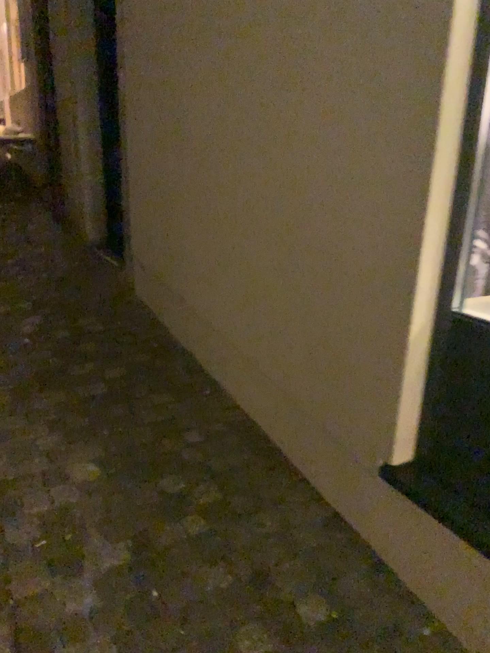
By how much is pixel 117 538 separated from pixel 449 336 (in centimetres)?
113

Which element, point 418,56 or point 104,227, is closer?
point 418,56

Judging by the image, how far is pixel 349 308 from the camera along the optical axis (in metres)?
1.63

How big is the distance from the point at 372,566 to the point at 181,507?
2.04 ft

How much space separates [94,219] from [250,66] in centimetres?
310

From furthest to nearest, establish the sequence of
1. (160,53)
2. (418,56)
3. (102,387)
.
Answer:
1. (160,53)
2. (102,387)
3. (418,56)

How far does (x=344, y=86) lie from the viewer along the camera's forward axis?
5.00 feet

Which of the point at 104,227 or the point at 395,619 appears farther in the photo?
the point at 104,227

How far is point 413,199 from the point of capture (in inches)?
53.1

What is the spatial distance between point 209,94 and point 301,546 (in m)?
1.76

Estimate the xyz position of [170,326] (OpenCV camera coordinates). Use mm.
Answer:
(-398, 39, 2994)

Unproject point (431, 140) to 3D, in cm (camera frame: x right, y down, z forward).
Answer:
(44, -42, 128)

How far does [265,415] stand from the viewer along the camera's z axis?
2.18 meters

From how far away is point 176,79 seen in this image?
2553mm

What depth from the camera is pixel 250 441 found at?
7.11ft

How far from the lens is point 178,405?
237 centimetres

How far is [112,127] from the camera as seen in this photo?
170 inches

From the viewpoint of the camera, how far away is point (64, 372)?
2568 mm

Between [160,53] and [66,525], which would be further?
[160,53]

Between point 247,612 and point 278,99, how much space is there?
61.3 inches

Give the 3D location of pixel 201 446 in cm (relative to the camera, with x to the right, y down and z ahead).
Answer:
(-16, 49, 211)

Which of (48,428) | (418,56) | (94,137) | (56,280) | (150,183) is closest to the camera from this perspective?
(418,56)

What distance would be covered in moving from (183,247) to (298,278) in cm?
100
